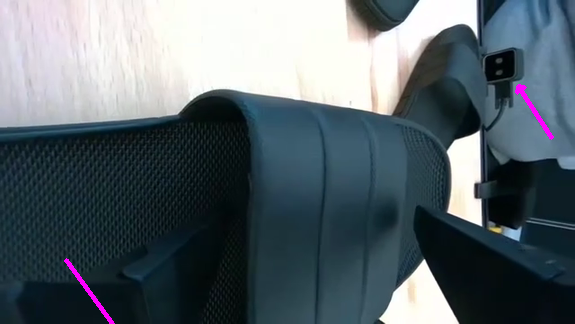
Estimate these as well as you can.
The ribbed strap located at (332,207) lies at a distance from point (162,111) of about 8.3 inches.
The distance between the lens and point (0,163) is 3.8 inches.
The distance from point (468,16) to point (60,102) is 21.5 inches.
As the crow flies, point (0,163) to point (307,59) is 11.0 inches.
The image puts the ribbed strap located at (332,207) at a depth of 3.9 inches.
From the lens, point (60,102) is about 8.8 inches away.
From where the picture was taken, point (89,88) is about 9.1 inches away.
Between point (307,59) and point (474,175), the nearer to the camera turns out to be point (307,59).
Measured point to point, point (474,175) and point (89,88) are 20.4 inches apart.
